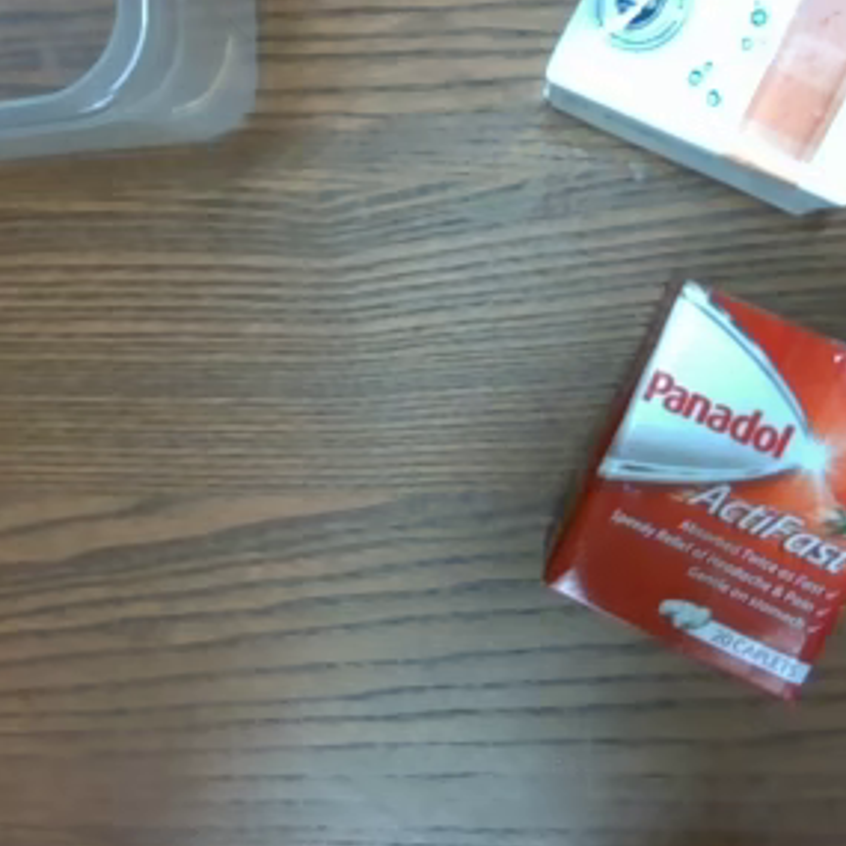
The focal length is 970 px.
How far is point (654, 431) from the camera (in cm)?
24.1
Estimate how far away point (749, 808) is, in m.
0.274
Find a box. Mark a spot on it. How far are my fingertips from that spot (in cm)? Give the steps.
Where the fingertips would meet: pixel (387, 712), depth: about 9.5 cm
Box: pixel (764, 452), depth: about 23.7 cm
Ahead = object depth - fingertip depth = 23.7 - 9.5 = 14.2 cm
Right of the fingertips: about 9.3 cm
Down from the fingertips: about -1.2 cm
Distance = sqrt(ahead^2 + right^2 + down^2) = sqrt(14.2^2 + 9.3^2 + (-1.2)^2) = 17.0 cm
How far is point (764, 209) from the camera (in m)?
0.259
